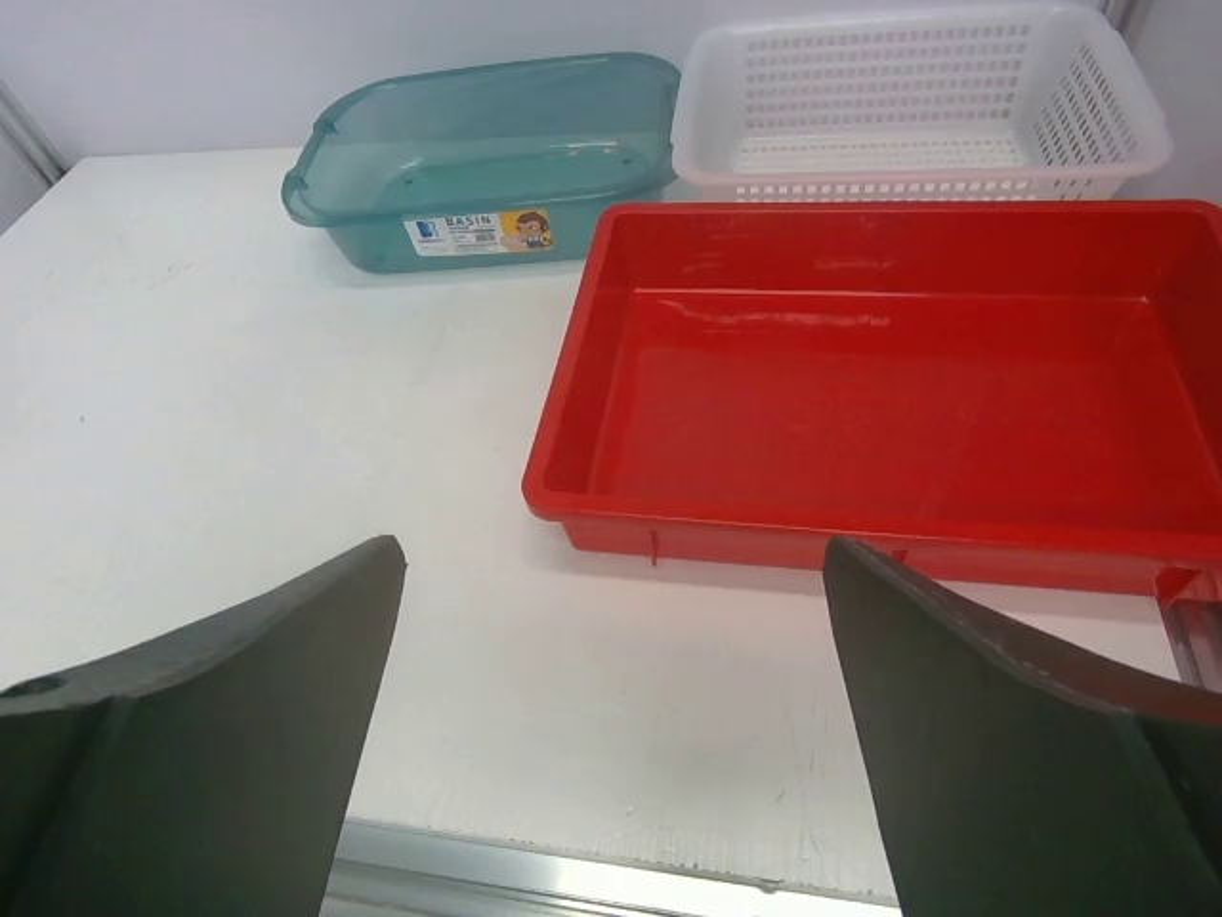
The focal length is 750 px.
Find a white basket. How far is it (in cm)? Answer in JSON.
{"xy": [1016, 100], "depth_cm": 70.3}
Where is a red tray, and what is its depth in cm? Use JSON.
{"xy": [974, 390], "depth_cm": 52.9}
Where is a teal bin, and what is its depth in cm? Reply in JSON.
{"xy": [478, 167], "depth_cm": 79.9}
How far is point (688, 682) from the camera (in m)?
0.431
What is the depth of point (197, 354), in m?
0.671
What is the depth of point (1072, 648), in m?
0.086
